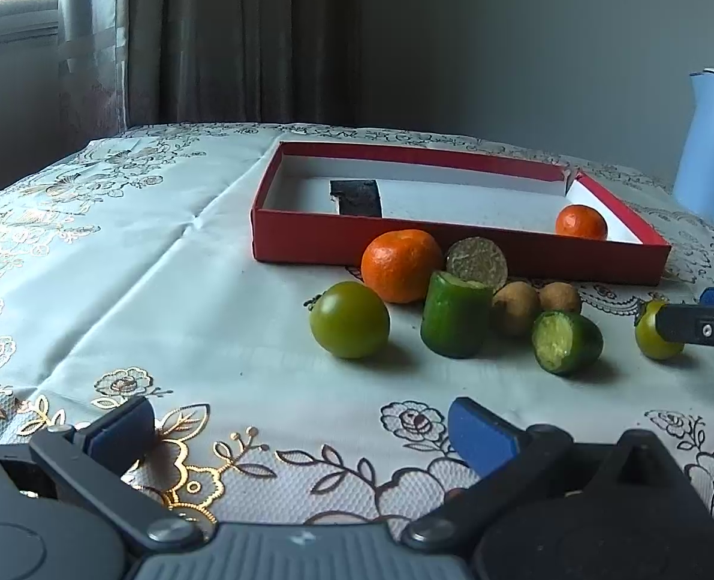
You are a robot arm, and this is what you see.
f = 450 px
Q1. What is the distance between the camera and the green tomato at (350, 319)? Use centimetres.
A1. Estimated at 19.2 cm.

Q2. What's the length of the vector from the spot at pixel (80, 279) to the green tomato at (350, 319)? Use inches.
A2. 6.9 in or so.

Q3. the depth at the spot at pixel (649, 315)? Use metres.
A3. Looks like 0.216 m.

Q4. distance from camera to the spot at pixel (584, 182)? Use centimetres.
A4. Close to 42.7 cm.

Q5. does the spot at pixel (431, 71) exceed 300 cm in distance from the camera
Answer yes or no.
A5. no

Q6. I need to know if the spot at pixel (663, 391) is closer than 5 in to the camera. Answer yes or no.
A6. no

